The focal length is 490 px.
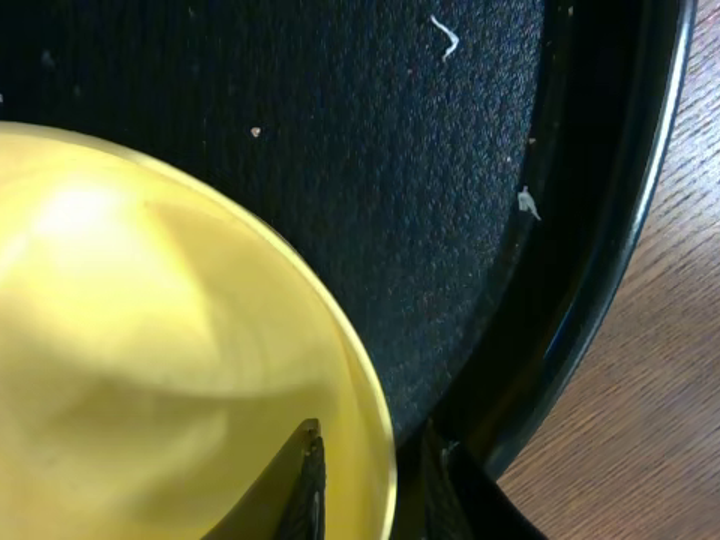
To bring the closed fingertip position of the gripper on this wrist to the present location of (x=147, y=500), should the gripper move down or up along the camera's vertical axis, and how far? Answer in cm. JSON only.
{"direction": "down", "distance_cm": 3.1}

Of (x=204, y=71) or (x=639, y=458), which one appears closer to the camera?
(x=204, y=71)

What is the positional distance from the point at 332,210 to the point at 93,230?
0.056m

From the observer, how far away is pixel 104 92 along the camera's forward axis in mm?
115

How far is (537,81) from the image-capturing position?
0.365 ft

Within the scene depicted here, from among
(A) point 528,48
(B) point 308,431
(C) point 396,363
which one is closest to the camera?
(B) point 308,431

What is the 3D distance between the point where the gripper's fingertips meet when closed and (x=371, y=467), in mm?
22

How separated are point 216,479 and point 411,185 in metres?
0.098

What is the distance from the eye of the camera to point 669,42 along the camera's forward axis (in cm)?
9.2

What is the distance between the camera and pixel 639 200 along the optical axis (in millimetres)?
99

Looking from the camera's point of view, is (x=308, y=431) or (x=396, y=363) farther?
(x=396, y=363)

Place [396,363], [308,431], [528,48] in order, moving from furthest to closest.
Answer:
1. [396,363]
2. [528,48]
3. [308,431]

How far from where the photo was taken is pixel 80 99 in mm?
115

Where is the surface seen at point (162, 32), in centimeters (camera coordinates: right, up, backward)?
(-4.4, 5.4, -11.1)

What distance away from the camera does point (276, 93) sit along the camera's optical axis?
0.114 metres

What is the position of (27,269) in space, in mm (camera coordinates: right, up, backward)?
(-80, 0, -120)

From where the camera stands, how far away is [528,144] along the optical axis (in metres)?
0.115

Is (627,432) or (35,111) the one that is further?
(627,432)

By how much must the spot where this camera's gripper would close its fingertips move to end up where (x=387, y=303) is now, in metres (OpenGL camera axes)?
(0.005, 0.025, -0.031)

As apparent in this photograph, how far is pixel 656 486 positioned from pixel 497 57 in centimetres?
13.3

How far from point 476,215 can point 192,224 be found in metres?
0.068

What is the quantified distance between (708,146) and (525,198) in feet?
0.159

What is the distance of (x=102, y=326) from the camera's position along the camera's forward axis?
0.126 meters

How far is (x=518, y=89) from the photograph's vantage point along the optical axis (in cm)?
11.2

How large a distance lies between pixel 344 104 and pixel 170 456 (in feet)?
0.348

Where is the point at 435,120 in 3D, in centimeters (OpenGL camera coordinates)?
(1.8, 3.5, -11.4)

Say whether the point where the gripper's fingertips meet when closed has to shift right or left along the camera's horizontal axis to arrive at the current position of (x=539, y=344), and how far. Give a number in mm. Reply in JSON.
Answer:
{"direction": "right", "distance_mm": 40}
